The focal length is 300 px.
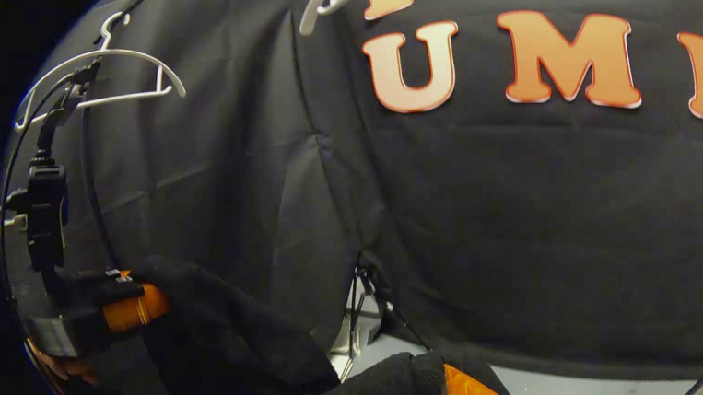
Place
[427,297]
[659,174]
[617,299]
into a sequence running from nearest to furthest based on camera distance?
[659,174]
[617,299]
[427,297]

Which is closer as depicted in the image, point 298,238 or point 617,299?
point 617,299

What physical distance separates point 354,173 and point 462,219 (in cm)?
40.9

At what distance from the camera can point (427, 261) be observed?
89.4 centimetres

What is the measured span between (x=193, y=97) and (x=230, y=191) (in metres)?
0.38

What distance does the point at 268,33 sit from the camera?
3.187 feet

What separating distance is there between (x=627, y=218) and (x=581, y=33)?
59.0 centimetres

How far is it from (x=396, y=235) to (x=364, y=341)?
0.51 m

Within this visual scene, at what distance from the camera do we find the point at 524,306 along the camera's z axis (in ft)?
2.30

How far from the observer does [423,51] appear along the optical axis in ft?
2.62

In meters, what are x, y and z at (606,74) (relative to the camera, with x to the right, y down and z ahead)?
(0.602, -0.396, 0.470)

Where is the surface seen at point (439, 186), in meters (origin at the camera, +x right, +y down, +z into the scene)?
(0.253, -0.039, 0.830)

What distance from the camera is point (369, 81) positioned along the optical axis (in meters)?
0.95

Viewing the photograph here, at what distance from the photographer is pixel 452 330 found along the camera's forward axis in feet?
2.94

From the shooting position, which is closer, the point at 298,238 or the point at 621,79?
the point at 621,79

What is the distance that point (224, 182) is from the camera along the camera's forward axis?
876 mm

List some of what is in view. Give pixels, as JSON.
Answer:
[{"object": "black garment", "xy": [229, 342]}]

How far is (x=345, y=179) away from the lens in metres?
1.01
